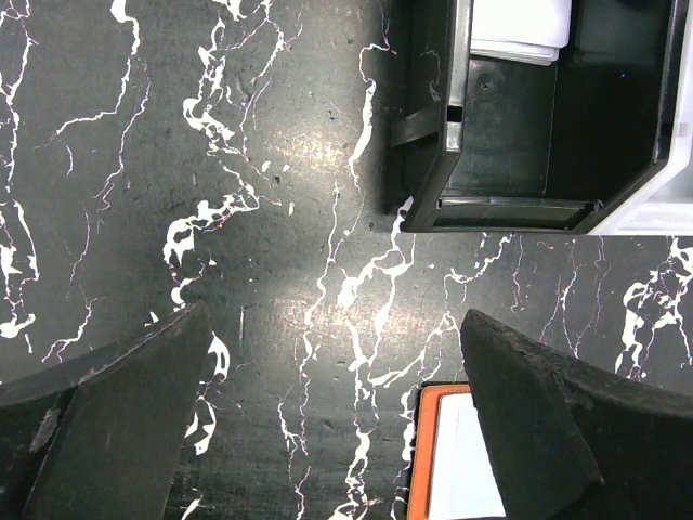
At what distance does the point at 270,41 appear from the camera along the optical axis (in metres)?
0.238

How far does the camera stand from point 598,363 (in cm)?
31.4

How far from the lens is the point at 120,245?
0.788 feet

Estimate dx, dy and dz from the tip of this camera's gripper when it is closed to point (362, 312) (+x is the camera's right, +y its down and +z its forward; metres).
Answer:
(0.017, 0.013, 0.124)

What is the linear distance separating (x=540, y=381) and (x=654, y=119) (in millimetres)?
187

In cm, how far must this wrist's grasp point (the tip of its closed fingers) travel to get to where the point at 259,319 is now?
12.3

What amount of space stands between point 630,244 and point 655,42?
0.146 metres

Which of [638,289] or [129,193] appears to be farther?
[638,289]

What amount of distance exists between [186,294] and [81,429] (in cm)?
18.1

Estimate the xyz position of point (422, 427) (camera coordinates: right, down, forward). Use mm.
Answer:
(58, 113, 291)

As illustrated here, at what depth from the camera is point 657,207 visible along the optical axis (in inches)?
9.82

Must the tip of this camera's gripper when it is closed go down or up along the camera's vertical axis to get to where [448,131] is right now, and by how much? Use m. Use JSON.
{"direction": "up", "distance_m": 0.077}

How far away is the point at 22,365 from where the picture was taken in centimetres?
24.1

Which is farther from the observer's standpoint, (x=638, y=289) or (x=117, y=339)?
(x=638, y=289)

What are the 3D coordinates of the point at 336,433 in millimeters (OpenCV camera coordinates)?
(-2, 114, 283)

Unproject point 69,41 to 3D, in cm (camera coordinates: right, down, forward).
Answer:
(-14.1, -11.6, 22.0)

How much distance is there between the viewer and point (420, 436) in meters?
0.292

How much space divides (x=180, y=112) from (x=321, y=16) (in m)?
0.097

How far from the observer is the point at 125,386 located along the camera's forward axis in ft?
0.299

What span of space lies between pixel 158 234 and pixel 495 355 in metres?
0.198

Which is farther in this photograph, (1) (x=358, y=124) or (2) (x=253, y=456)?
(2) (x=253, y=456)

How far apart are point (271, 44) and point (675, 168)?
22.2cm

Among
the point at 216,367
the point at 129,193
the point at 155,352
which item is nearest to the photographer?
the point at 155,352

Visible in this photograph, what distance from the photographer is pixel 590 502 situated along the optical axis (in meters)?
0.074

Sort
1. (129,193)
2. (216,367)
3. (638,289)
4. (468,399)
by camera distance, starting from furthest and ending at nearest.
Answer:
1. (638,289)
2. (468,399)
3. (216,367)
4. (129,193)

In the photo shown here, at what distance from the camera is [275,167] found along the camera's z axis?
249 mm

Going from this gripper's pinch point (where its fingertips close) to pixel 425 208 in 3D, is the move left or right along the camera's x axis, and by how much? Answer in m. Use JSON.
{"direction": "right", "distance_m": 0.047}
